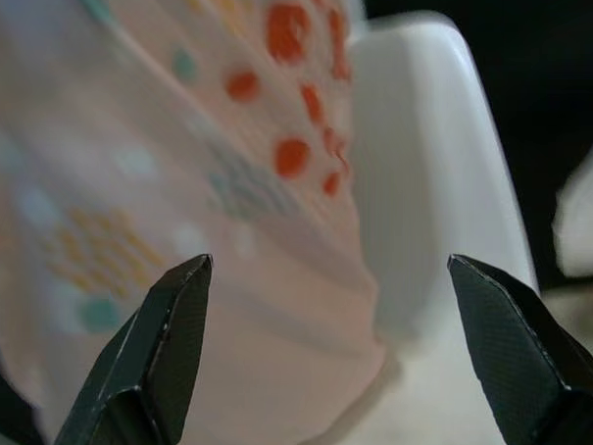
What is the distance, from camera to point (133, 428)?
70mm

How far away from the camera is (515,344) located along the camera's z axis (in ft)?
0.271

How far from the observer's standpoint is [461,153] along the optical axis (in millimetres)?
459

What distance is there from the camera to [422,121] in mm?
478

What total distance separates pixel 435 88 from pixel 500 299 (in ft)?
1.432

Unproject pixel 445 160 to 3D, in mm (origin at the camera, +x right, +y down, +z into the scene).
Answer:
(178, -75, 470)

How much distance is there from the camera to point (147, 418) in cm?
7.1

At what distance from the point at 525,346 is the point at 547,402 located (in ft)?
0.036

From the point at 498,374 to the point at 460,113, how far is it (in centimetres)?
42.6

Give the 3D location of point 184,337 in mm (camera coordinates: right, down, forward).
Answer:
(-25, 25, 88)

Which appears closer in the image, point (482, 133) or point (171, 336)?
point (171, 336)

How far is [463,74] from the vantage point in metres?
0.450

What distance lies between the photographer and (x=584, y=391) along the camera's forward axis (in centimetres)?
6.6

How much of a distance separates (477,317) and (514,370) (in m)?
0.019

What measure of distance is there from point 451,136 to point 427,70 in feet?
0.285

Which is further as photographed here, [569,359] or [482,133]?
[482,133]

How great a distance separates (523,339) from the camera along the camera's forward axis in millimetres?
79

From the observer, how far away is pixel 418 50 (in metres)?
0.476

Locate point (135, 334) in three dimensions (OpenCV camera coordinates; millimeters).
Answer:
(-31, 22, 76)
